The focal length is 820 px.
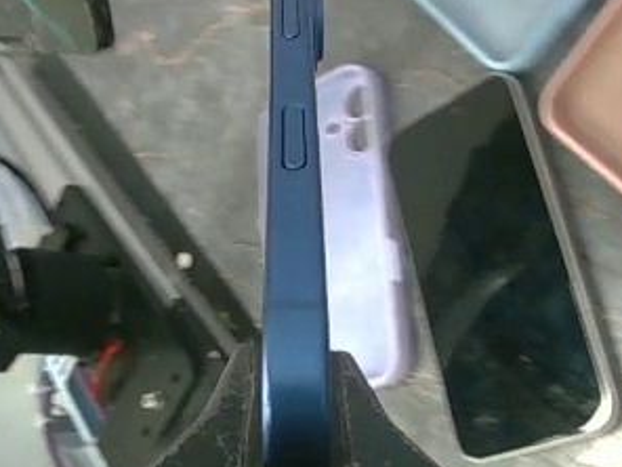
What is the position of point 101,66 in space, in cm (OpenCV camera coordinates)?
(-14.6, -11.7, 57.8)

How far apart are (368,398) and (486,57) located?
252 millimetres

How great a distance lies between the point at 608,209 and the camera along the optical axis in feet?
0.995

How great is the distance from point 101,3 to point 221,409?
0.098 m

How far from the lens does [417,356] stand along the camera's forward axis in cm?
35.2

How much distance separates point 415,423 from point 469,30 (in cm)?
17.1

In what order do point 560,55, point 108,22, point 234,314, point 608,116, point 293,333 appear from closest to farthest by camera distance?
point 293,333 → point 108,22 → point 608,116 → point 560,55 → point 234,314

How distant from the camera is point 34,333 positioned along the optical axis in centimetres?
45.3

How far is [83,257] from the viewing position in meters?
0.497

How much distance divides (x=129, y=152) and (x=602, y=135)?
0.326 meters

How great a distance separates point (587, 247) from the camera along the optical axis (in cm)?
30.7

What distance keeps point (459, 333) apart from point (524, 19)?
0.430 feet

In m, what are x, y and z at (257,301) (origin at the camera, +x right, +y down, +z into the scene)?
(-0.028, 0.036, 0.431)

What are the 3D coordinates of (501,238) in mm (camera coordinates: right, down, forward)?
(75, 2, 324)

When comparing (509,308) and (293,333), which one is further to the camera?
(509,308)

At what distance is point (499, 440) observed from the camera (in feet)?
1.030

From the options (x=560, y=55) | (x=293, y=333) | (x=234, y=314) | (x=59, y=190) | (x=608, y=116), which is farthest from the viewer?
(x=59, y=190)

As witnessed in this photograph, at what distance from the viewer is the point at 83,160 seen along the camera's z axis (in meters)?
0.578

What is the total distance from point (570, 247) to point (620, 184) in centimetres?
2.9

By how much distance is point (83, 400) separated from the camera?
52.9cm

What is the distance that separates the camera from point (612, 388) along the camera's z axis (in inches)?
11.30

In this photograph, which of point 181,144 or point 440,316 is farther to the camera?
point 181,144
